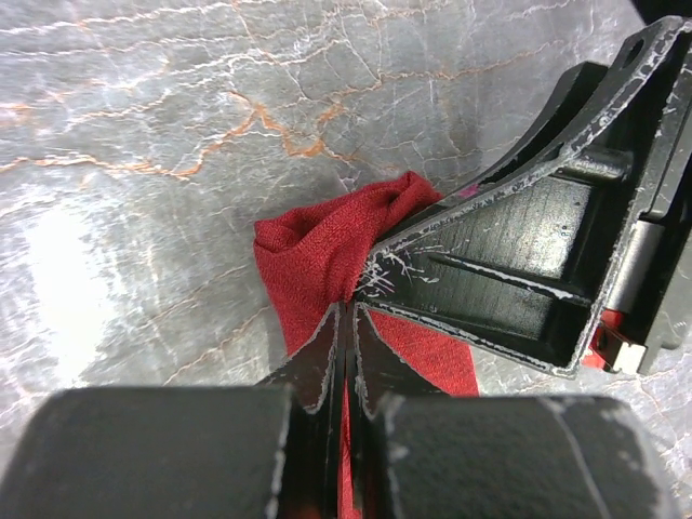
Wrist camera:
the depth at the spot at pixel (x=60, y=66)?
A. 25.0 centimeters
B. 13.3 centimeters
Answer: B
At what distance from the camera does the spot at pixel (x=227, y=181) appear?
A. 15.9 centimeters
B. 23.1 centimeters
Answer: A
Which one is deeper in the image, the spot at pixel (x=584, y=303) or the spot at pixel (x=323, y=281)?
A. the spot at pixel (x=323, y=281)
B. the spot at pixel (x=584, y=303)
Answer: A
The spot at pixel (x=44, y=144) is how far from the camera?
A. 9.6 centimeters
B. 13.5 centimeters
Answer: B
